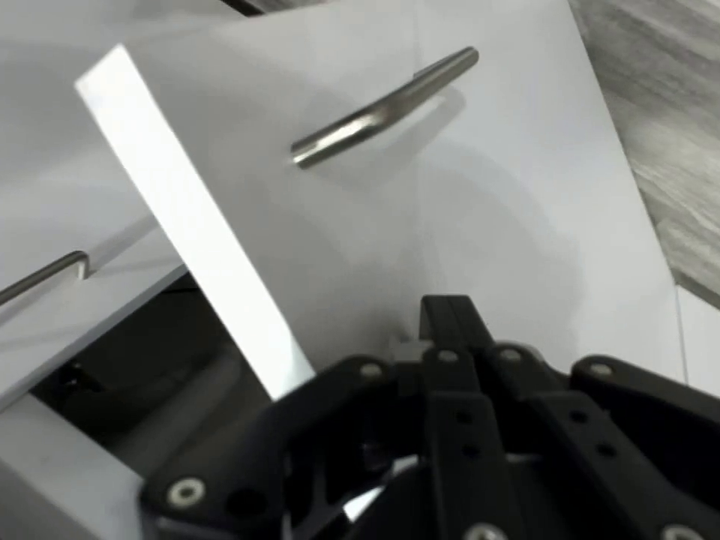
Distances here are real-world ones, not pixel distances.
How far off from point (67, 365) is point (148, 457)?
83mm

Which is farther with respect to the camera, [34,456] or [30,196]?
[30,196]

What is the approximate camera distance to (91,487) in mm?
301

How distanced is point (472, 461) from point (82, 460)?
0.30 metres

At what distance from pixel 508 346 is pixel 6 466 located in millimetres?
281

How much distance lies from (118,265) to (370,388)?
34.5cm

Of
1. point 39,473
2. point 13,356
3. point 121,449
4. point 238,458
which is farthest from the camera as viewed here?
point 121,449

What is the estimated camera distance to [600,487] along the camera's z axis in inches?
3.17

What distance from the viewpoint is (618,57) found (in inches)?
30.75

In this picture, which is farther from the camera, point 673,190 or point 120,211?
point 673,190

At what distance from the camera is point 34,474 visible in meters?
0.29

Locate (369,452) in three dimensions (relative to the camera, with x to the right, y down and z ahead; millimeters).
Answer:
(2, 41, 124)

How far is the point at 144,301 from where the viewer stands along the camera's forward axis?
39.8cm

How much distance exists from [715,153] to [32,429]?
2.886 ft

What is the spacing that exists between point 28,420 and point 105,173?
0.24 m

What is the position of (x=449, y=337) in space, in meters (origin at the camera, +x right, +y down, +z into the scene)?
(0.023, 0.017, 0.139)

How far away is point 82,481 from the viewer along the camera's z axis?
0.30m

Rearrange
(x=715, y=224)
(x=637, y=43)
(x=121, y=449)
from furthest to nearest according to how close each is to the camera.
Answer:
(x=715, y=224) → (x=637, y=43) → (x=121, y=449)

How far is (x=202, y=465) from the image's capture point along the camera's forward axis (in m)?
0.09

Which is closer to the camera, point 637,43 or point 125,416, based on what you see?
point 125,416

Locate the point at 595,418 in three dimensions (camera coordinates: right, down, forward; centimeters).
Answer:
(4.1, 2.6, 9.8)

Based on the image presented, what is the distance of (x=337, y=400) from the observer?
0.11 meters

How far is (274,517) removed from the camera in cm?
8.6
